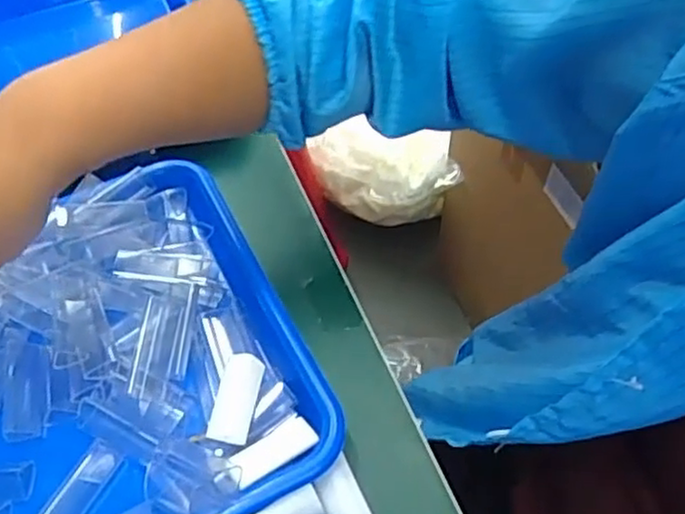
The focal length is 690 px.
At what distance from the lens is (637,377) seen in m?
0.26

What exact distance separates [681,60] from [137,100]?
0.773 feet

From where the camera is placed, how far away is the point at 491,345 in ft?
1.61

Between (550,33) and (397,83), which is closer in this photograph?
(550,33)

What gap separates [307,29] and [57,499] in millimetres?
270

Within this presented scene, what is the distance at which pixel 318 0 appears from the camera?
336 mm

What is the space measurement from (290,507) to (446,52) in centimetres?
23.7

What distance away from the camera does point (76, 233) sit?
429 mm

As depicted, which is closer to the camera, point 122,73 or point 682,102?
point 682,102

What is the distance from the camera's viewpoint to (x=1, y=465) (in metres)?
0.37

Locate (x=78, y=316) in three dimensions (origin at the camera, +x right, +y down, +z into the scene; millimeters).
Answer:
(-160, 36, 417)

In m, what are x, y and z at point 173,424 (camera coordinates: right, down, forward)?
(-0.092, 0.091, 0.372)

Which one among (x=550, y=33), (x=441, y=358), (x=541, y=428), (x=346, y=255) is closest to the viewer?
(x=550, y=33)

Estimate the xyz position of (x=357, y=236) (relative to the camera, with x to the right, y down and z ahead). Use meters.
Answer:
(0.027, -0.036, 1.202)

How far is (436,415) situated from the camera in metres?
0.46

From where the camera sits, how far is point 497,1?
28.7 cm

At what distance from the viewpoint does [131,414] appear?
0.38 meters

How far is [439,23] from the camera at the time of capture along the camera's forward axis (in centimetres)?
32.2

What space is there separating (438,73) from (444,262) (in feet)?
2.91

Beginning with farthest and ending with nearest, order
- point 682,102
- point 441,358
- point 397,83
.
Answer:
point 441,358 > point 397,83 > point 682,102

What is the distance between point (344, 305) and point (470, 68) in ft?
0.58

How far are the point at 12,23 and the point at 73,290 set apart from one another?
33.3cm

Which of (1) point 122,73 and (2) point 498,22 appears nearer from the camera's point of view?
(2) point 498,22
